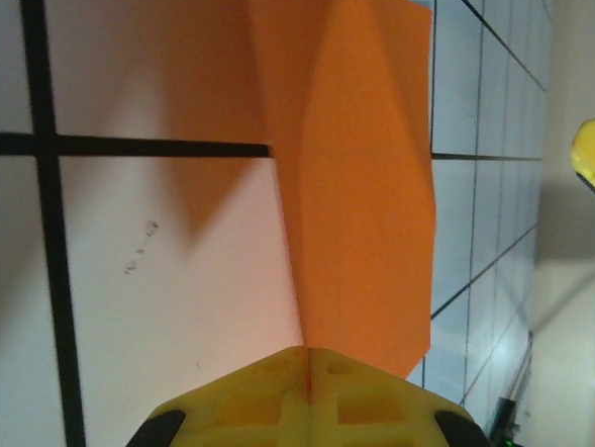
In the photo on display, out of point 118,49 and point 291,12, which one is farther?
point 291,12

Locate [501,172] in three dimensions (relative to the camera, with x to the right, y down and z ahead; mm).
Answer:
(197, -49, 383)

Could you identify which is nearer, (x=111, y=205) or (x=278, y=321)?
(x=111, y=205)

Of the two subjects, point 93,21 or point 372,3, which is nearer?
point 93,21

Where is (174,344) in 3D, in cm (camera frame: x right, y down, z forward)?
(-3.0, 3.0, 9.8)

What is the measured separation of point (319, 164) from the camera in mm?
143

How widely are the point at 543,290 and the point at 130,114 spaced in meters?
0.764

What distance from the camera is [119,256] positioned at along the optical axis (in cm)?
8.6

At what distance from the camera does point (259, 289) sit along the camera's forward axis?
121 millimetres

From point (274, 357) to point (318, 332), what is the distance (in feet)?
0.224

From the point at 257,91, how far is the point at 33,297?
75 mm

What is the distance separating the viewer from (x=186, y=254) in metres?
0.099

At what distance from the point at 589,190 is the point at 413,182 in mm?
579

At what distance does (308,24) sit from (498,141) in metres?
0.296

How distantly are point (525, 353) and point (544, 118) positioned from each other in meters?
0.373

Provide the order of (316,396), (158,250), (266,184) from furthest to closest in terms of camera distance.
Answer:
(266,184) → (158,250) → (316,396)

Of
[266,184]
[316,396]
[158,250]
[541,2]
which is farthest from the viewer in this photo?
[541,2]

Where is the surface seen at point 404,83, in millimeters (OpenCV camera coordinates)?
(51, -66, 189)

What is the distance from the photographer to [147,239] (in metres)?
0.090

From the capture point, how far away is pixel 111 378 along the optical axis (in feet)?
0.282

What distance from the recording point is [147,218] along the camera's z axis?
0.090 m

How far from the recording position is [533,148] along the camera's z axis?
1.756 ft

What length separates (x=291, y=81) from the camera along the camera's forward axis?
0.126 meters
